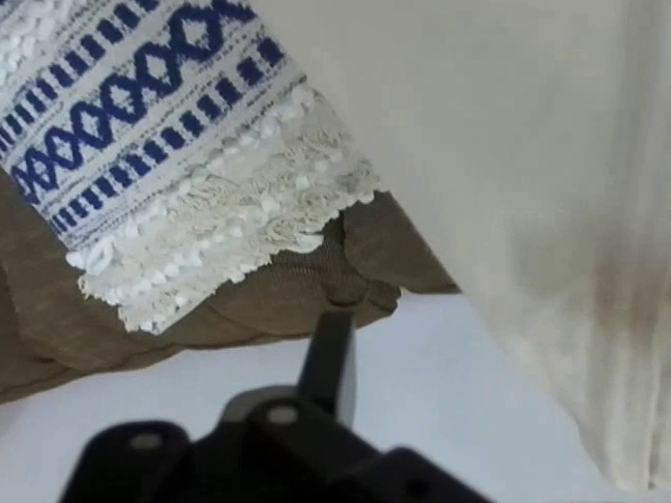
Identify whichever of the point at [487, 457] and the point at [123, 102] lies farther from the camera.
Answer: the point at [487, 457]
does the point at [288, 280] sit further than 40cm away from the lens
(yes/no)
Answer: Yes
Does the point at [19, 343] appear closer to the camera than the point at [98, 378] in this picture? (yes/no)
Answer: Yes
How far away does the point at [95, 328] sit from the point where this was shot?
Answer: Roughly 94.8cm.
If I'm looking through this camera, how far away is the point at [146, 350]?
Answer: The point at [146, 350] sits about 97.8cm away.
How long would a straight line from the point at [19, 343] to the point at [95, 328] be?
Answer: About 20.3cm apart.
